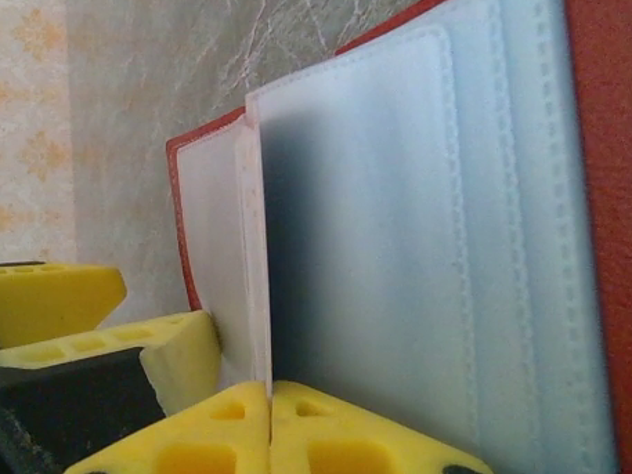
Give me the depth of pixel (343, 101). About 8.6 cm
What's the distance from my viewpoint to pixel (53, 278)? About 22.0 cm
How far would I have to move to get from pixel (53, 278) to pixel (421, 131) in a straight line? About 19.6 cm
